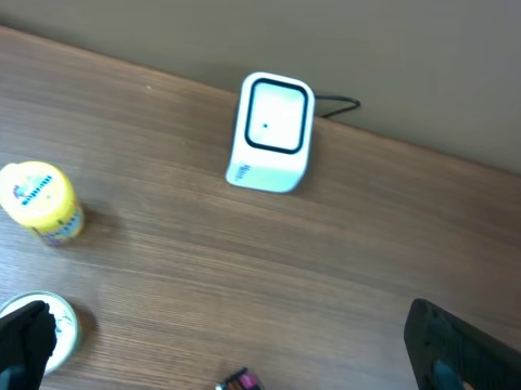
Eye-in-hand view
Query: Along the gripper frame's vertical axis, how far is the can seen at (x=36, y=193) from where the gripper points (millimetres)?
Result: 57 down
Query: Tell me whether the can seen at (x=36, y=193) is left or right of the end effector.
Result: left
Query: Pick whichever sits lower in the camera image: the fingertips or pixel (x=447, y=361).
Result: pixel (x=447, y=361)
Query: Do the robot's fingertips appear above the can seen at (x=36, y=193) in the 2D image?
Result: no
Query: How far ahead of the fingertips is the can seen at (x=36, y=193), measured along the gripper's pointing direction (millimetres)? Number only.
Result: 197
